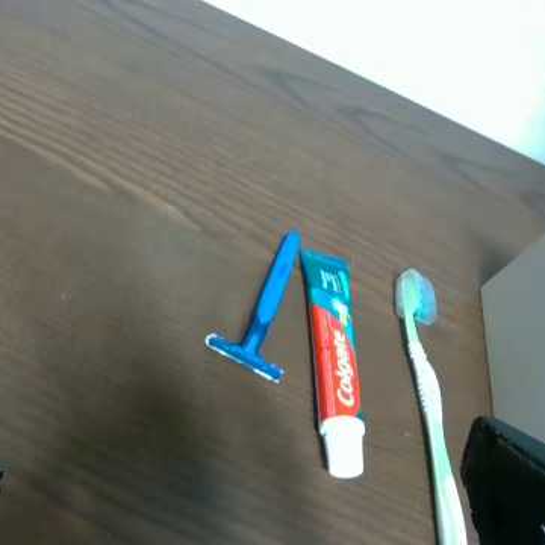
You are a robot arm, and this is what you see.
With pixel x growing to the right, is the gripper's x-coordinate larger or smaller than the toothpaste tube's in the camera image?
1) larger
2) smaller
-> 2)
Seen from the wrist camera, if the toothpaste tube were carried over to a box held by the gripper, which way would the toothpaste tube move, right or left?
1) left
2) right
-> 1)
